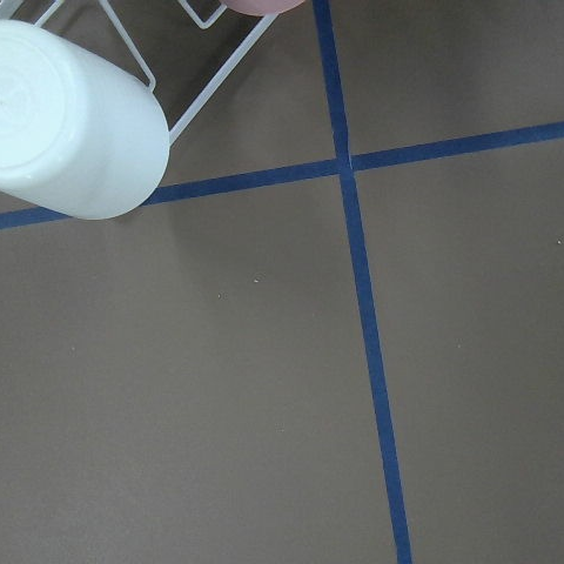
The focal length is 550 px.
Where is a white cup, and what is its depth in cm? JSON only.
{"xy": [37, 118], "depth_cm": 18.5}
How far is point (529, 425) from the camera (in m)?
0.35
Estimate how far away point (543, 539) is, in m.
0.36
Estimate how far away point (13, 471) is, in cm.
36.2
